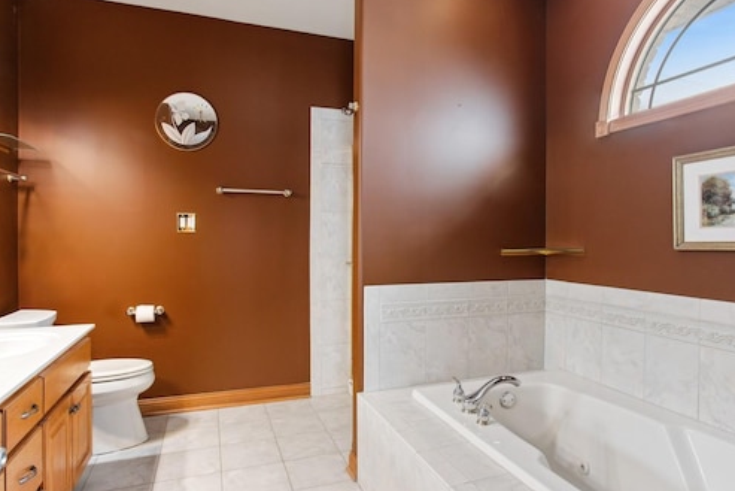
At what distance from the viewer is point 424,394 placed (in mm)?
2114

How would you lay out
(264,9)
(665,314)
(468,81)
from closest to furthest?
(665,314) → (468,81) → (264,9)

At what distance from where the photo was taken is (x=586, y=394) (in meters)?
2.08

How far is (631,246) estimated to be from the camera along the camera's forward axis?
2.05m

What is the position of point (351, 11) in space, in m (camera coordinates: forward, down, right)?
(3.16, -1.58, -0.10)

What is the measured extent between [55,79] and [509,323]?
10.1 feet

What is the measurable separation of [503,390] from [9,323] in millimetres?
2528

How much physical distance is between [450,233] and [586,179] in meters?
0.75

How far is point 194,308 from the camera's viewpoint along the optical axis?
3.27m

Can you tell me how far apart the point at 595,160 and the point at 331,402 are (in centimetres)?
237

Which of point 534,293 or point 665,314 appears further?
point 534,293

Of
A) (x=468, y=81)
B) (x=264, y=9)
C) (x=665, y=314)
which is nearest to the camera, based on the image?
(x=665, y=314)

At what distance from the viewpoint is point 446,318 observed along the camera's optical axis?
2403 mm

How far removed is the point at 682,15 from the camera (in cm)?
191

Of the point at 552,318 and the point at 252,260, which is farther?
the point at 252,260

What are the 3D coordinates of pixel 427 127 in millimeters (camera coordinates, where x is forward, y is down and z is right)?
(2369, -603, 311)

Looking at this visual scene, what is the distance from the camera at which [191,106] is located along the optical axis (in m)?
3.24

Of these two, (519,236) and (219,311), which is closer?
(519,236)

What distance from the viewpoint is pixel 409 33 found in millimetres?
2333

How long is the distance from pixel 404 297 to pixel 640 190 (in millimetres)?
1205

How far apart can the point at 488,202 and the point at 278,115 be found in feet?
5.71

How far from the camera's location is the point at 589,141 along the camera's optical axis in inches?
90.2

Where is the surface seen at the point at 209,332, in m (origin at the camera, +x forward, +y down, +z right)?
(3.30, 0.60, -1.08)
